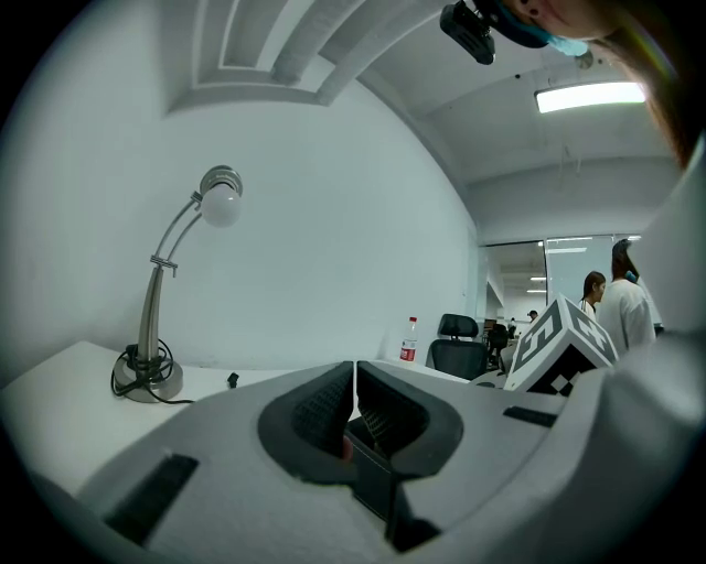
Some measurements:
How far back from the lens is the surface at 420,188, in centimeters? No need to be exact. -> I'd estimate 103 centimeters.
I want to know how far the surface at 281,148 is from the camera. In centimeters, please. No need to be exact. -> It's roughly 47 centimeters from the lens.
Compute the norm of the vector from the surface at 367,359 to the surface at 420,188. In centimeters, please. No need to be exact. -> The distance is about 113 centimeters.
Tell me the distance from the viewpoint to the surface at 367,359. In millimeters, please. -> It's 701 millimeters away.
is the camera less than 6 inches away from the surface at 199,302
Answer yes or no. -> no
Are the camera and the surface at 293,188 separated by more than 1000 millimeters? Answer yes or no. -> no
